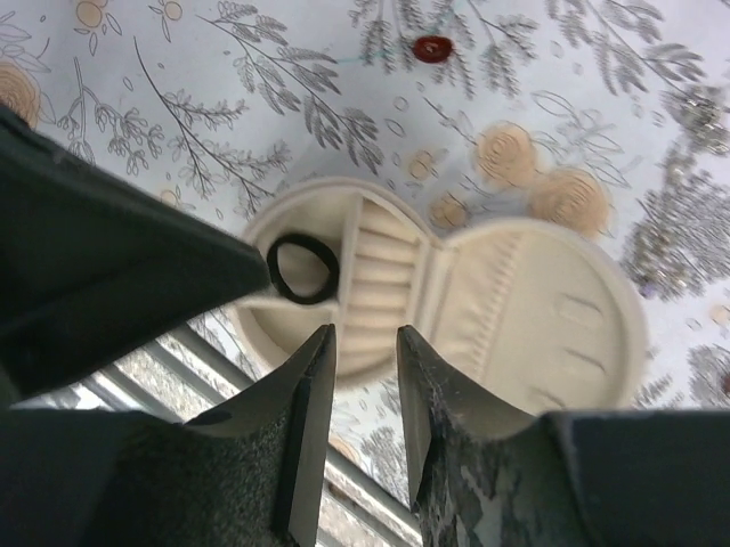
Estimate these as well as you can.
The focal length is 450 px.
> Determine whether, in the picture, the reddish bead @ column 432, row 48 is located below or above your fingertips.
above
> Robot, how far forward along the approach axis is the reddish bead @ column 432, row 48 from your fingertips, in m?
0.128
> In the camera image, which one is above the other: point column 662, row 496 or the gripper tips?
the gripper tips
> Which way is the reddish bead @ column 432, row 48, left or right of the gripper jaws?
right
